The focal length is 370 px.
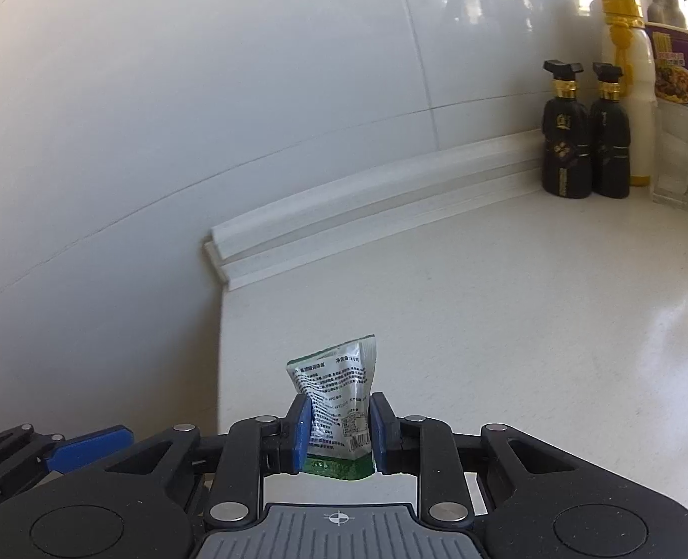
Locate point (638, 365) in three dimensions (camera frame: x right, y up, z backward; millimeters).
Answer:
(185, -49, -176)

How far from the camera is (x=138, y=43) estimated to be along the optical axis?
0.24 m

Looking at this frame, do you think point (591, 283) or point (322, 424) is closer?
point (322, 424)

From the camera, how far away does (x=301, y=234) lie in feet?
1.18

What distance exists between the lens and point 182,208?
1.077 ft

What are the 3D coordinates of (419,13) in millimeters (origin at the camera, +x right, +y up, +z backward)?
(71, 256, -286)

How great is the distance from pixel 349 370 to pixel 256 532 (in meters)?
0.09

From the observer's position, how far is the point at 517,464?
0.07 m

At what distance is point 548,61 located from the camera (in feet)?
0.96

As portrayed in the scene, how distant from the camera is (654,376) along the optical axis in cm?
16.5

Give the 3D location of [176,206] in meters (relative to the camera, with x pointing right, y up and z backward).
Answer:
(-0.158, 0.072, -0.326)

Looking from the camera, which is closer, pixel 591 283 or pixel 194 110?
pixel 591 283

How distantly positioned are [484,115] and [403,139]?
9.9cm

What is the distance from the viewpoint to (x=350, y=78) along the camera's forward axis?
0.31m

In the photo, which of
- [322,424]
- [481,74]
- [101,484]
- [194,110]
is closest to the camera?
[101,484]

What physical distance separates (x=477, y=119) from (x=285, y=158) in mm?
205

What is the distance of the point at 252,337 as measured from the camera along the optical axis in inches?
11.41

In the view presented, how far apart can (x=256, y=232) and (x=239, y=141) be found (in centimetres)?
8.8

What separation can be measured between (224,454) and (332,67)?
324mm

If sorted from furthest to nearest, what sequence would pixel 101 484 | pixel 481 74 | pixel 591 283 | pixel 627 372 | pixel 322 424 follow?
pixel 481 74 → pixel 591 283 → pixel 627 372 → pixel 322 424 → pixel 101 484

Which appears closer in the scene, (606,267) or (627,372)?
(627,372)

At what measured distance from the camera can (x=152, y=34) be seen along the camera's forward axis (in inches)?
9.49

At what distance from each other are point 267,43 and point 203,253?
0.21 m
